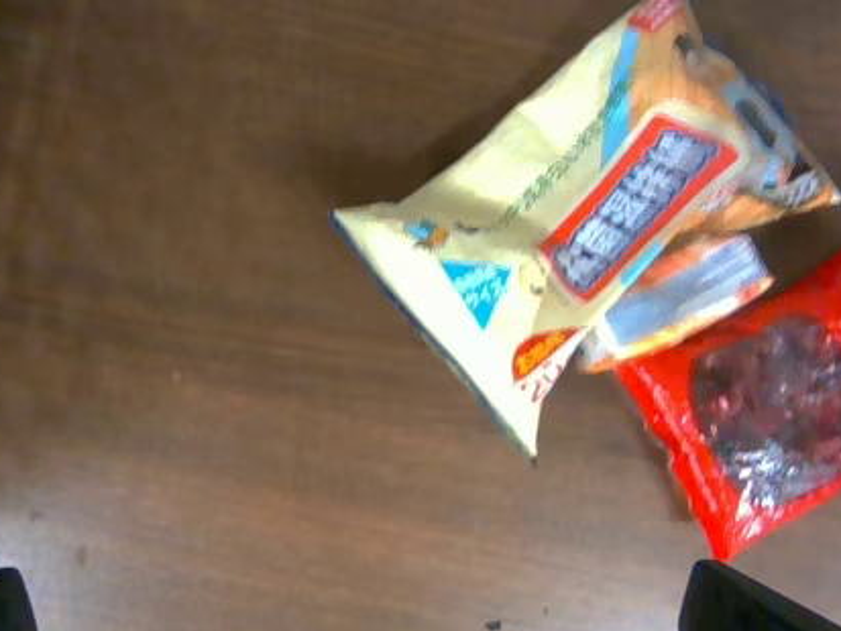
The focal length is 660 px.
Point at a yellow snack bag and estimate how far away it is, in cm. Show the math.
Pixel: (642, 153)
Endpoints: (427, 339), (744, 77)
Size in the image = sqrt((744 - 427)^2 + (339 - 77)^2) = 411 px
Actual size: about 18.2 cm
Depth = focal length * actual size / size in the image = 660 * 18.2 / 411 = 29.2 cm
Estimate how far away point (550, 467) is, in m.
0.334
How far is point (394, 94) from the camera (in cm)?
32.5
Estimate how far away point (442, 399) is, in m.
0.333
